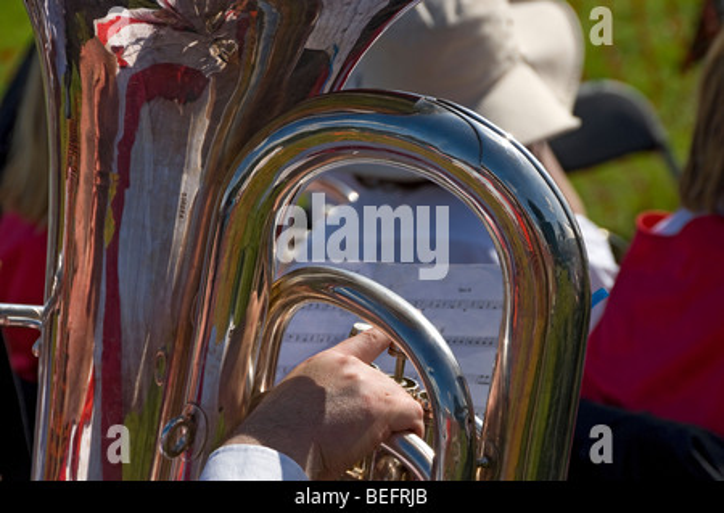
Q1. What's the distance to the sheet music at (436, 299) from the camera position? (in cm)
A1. 161 centimetres

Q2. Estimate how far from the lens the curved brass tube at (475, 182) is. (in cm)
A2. 128 centimetres

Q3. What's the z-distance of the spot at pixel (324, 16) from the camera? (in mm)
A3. 1392 millimetres

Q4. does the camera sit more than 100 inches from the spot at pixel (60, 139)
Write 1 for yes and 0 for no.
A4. 0

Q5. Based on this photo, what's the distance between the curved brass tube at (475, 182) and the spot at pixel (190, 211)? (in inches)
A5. 10 inches

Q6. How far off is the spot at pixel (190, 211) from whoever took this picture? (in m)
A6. 1.40 metres

